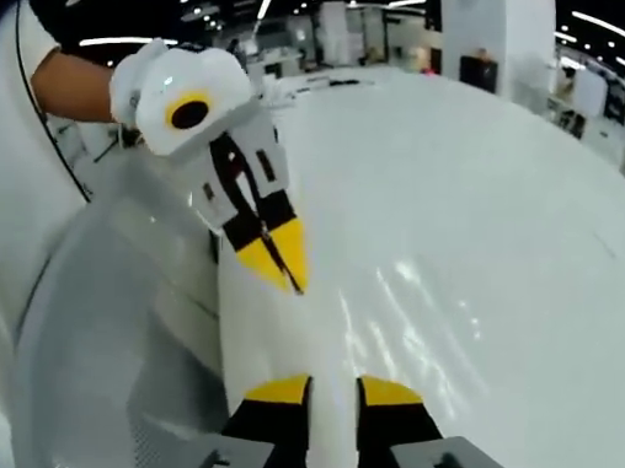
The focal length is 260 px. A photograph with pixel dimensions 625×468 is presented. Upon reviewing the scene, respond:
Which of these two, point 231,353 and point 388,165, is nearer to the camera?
point 231,353

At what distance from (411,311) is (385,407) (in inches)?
5.35

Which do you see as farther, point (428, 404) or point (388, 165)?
point (388, 165)

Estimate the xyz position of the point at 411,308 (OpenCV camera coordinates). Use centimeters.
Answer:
(8.1, 6.2, 19.7)

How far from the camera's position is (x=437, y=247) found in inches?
9.10

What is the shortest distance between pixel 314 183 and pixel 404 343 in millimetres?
204

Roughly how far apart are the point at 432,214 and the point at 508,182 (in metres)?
0.155

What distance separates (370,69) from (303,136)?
17.41 inches

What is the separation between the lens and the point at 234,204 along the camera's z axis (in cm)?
18.9

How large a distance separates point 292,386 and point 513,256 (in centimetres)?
25.3

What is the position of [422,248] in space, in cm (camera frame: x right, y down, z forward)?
(10.5, 1.3, 23.2)

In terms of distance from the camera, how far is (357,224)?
25.9 centimetres

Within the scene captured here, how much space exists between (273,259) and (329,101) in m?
0.394

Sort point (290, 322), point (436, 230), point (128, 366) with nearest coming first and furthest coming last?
point (128, 366)
point (290, 322)
point (436, 230)

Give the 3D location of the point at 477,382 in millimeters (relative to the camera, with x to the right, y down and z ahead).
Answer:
(127, 115, 147)

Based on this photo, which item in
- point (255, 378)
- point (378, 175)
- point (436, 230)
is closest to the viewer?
point (255, 378)

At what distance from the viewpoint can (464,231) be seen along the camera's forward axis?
0.239m

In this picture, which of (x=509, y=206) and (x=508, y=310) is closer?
(x=508, y=310)

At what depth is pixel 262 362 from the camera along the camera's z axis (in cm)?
18.2

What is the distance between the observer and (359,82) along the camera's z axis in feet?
1.781

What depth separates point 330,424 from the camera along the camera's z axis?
14.7cm

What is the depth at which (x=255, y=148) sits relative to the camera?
0.174 m

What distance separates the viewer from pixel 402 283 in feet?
0.697
